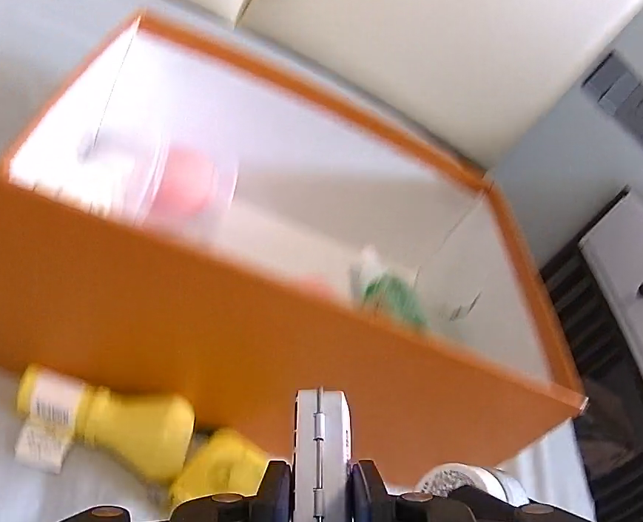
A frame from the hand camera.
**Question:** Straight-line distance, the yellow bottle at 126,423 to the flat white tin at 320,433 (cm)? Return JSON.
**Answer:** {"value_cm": 13.7}

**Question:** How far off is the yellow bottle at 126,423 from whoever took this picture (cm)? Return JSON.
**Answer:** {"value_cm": 22.9}

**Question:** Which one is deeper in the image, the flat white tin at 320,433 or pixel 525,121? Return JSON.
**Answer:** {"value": "pixel 525,121"}

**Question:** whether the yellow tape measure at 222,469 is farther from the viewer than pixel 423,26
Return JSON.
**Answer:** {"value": false}

